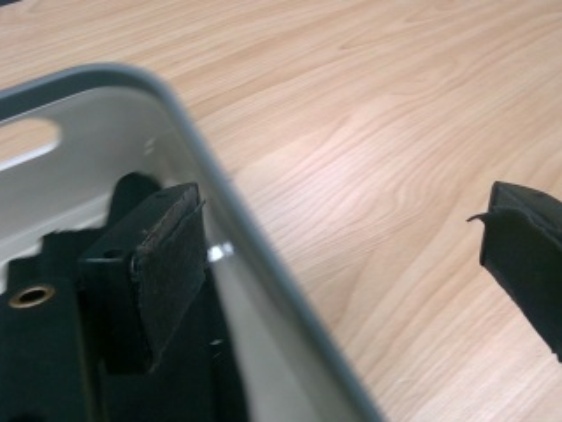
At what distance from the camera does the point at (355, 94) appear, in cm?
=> About 30.2 centimetres from the camera.
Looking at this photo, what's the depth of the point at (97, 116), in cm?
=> About 20.9 centimetres.
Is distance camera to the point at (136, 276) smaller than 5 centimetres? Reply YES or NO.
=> NO
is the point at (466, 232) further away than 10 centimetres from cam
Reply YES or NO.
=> YES
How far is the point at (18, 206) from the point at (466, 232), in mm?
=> ~273 millimetres
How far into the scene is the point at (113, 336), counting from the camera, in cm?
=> 7.3 centimetres or so.
